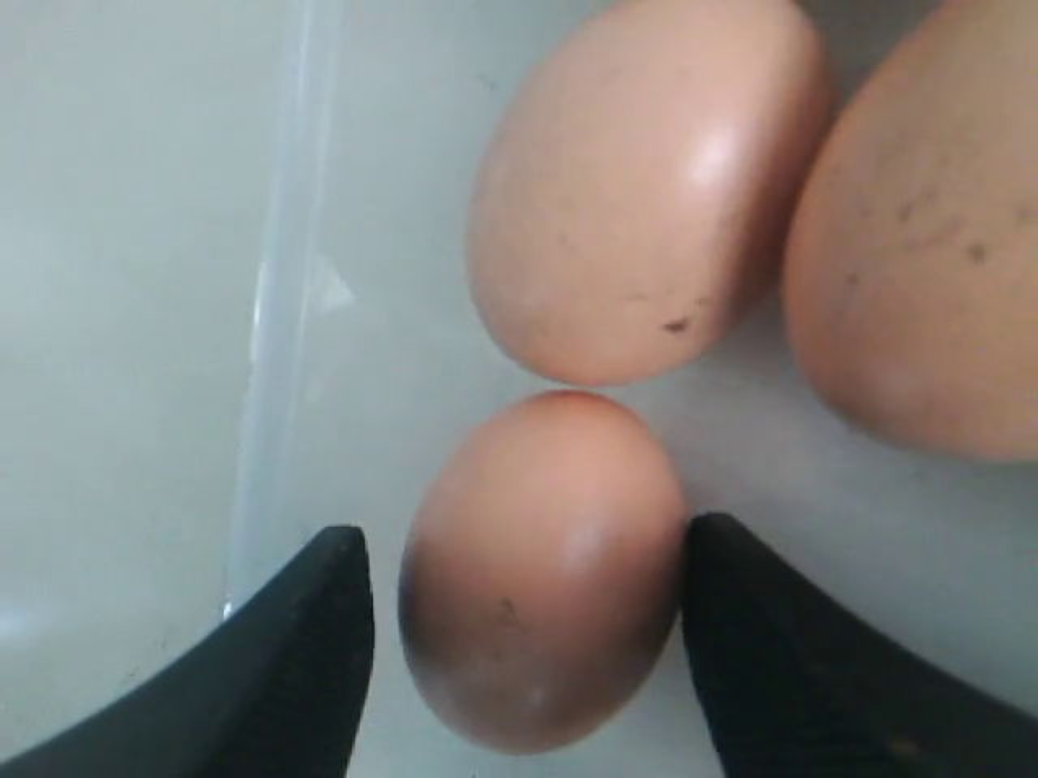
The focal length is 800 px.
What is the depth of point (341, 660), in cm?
10.2
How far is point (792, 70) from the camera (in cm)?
8.5
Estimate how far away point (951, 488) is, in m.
0.10
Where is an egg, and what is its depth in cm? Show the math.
Location: (542, 568)
Edge pixels: (405, 554), (677, 589)
Apparent size = sqrt((677 - 405)^2 + (589 - 554)^2) = 274 px
Real size: about 3.7 cm
Depth = focal length * real size / apparent size = 800 * 3.7 / 274 = 10.8 cm
